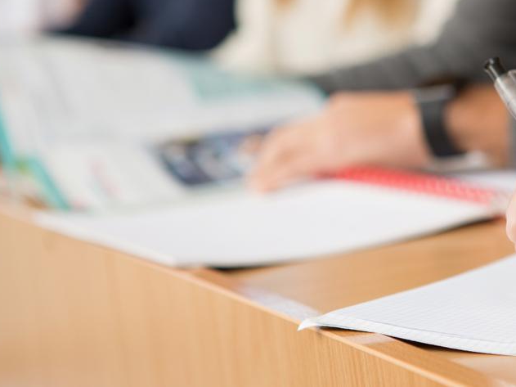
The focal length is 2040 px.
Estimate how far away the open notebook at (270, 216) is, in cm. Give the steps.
Edge pixels: (54, 231), (506, 178)
Physical size ≈ 32.1 cm
Apparent size = √((506 − 54)² + (231 − 178)²) = 455 px
Depth = focal length × physical size ÷ apparent size = 2040 × 32.1 ÷ 455 = 143.9 cm
